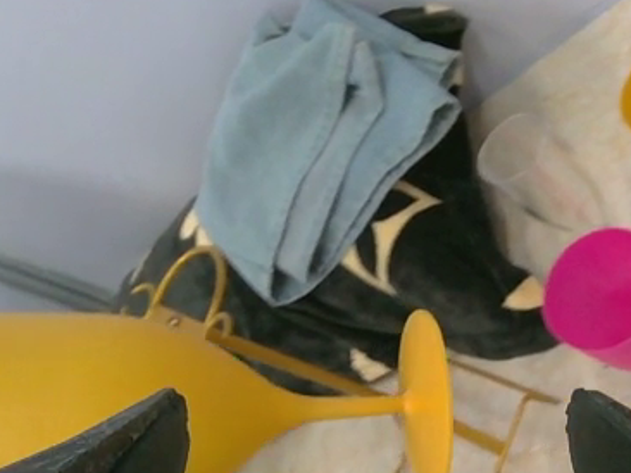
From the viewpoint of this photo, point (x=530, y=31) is 0.773 m away.
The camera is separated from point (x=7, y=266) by 1.077 m.
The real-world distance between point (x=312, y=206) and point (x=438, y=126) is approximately 0.137 m.
